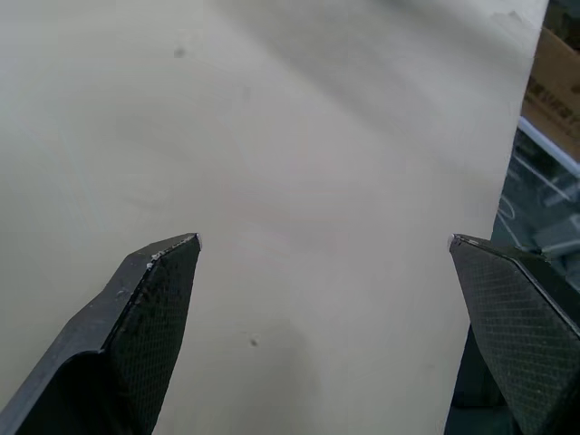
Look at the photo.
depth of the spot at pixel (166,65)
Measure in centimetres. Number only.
17
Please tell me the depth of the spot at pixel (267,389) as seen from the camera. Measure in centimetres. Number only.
11
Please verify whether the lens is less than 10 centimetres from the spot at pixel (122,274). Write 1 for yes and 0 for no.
1
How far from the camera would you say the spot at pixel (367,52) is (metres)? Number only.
0.25
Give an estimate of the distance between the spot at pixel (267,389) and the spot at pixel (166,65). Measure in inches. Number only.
6
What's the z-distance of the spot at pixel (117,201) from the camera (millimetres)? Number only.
123
